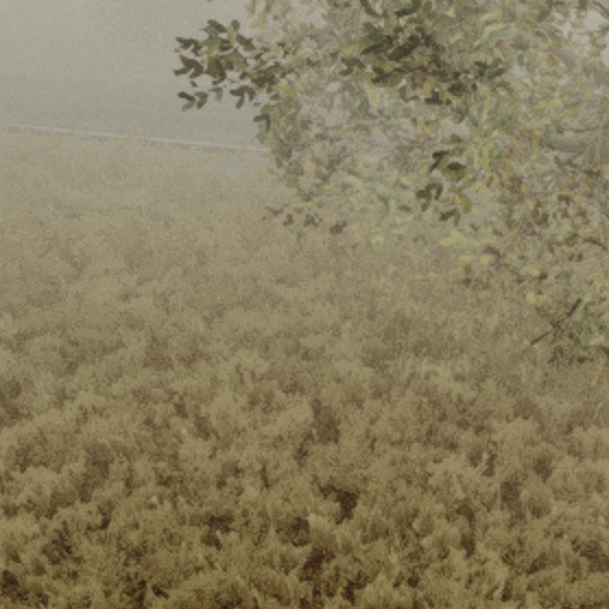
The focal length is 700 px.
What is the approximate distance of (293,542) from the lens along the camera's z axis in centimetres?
674

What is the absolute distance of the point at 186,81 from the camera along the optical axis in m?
28.3

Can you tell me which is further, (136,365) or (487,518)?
(136,365)

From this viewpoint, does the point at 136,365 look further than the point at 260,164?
No

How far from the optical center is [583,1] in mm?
5245

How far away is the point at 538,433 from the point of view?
26.7ft

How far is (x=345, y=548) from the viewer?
6.48 meters

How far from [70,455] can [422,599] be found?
4.20m

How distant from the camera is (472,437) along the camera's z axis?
25.3ft

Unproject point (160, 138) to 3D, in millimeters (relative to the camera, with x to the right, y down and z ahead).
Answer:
(-3759, -4269, 19902)

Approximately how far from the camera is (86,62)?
33.0m

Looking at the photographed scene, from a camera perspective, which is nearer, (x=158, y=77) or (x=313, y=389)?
(x=313, y=389)

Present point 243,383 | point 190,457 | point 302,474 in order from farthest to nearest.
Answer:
point 243,383
point 190,457
point 302,474

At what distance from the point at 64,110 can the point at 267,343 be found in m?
15.4

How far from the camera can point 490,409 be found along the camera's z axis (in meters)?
7.88

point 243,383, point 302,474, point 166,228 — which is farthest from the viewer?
point 166,228

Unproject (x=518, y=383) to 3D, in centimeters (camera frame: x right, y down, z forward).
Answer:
(263, 99, 831)

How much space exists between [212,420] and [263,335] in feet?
6.97

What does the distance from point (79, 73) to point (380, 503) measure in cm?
2755

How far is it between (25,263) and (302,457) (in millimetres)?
6499

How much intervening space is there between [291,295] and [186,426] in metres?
3.24

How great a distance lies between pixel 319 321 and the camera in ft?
32.3

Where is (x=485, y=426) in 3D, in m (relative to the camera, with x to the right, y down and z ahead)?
(2.23, 1.52, 8.26)
